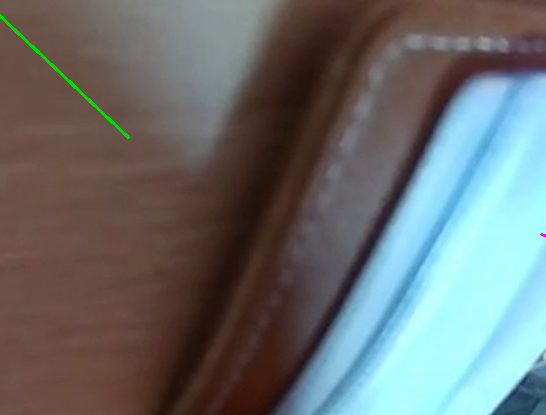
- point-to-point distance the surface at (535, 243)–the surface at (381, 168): 0.03 m
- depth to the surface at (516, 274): 0.09 m
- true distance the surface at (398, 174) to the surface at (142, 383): 0.03 m
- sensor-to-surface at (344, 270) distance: 0.07 m
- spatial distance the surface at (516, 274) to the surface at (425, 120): 0.04 m
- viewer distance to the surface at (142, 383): 0.07 m
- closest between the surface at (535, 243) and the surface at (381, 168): the surface at (381, 168)
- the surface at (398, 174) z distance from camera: 0.06 m
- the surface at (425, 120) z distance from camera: 0.06 m
